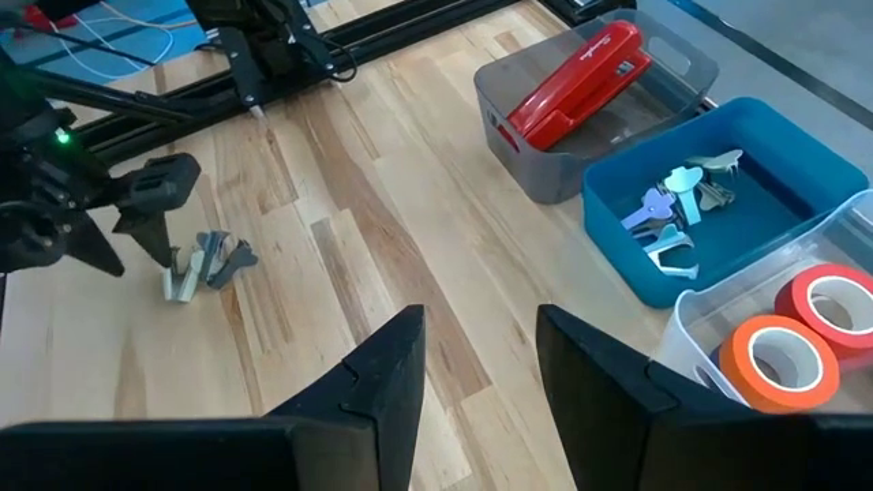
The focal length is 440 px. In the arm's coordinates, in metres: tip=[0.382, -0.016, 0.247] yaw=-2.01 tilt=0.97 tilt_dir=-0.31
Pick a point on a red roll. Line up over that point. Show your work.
Red roll: pixel (825, 300)
Where the gripper would land: (521, 468)
Error right in the picture ≈ 0.227 m
Error up in the picture ≈ 0.099 m
Picture right, in the arm's axes = (cos(yaw), sin(yaw)) = (cos(-2.01), sin(-2.01)) = (-0.425, -0.905)
Picture up, in the arm's axes = (-sin(yaw), cos(yaw)) = (0.905, -0.425)
Move = error right * picture right + error up * picture up = 0.227 * (-0.425, -0.905) + 0.099 * (0.905, -0.425) = (-0.007, -0.248) m
Goal = tip + move = (0.382, -0.016) + (-0.007, -0.248) = (0.375, -0.264) m
Distance to move = sqrt((-0.007)^2 + (-0.248)^2) = 0.248 m
Already lined up (within 0.02 m)? 0.248 >= 0.02, so no
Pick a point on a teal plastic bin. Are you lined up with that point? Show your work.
Teal plastic bin: pixel (641, 266)
Where the gripper would land: (521, 468)
Error right in the picture ≈ 0.105 m
Error up in the picture ≈ 0.131 m
Picture right, in the arm's axes = (cos(yaw), sin(yaw)) = (cos(-2.01), sin(-2.01)) = (-0.425, -0.905)
Picture up, in the arm's axes = (-sin(yaw), cos(yaw)) = (0.905, -0.425)
Move = error right * picture right + error up * picture up = 0.105 * (-0.425, -0.905) + 0.131 * (0.905, -0.425) = (0.074, -0.151) m
Goal = tip + move = (0.382, -0.016) + (0.074, -0.151) = (0.456, -0.167) m
Distance to move = sqrt(0.074^2 + (-0.151)^2) = 0.168 m
Lined up (within 0.02 m)? 0.168 >= 0.02, so no
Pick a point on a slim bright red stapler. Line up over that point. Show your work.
Slim bright red stapler: pixel (573, 82)
Where the gripper would land: (521, 468)
Error right in the picture ≈ 0.082 m
Error up in the picture ≈ 0.318 m
Picture right, in the arm's axes = (cos(yaw), sin(yaw)) = (cos(-2.01), sin(-2.01)) = (-0.425, -0.905)
Picture up, in the arm's axes = (-sin(yaw), cos(yaw)) = (0.905, -0.425)
Move = error right * picture right + error up * picture up = 0.082 * (-0.425, -0.905) + 0.318 * (0.905, -0.425) = (0.253, -0.209) m
Goal = tip + move = (0.382, -0.016) + (0.253, -0.209) = (0.635, -0.225) m
Distance to move = sqrt(0.253^2 + (-0.209)^2) = 0.328 m
Already lined up (within 0.02 m)? 0.328 >= 0.02, so no
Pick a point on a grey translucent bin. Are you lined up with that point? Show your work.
Grey translucent bin: pixel (546, 169)
Where the gripper would land: (521, 468)
Error right in the picture ≈ 0.045 m
Error up in the picture ≈ 0.229 m
Picture right, in the arm's axes = (cos(yaw), sin(yaw)) = (cos(-2.01), sin(-2.01)) = (-0.425, -0.905)
Picture up, in the arm's axes = (-sin(yaw), cos(yaw)) = (0.905, -0.425)
Move = error right * picture right + error up * picture up = 0.045 * (-0.425, -0.905) + 0.229 * (0.905, -0.425) = (0.188, -0.138) m
Goal = tip + move = (0.382, -0.016) + (0.188, -0.138) = (0.570, -0.154) m
Distance to move = sqrt(0.188^2 + (-0.138)^2) = 0.233 m
Lined up (within 0.02 m)? 0.233 >= 0.02, so no
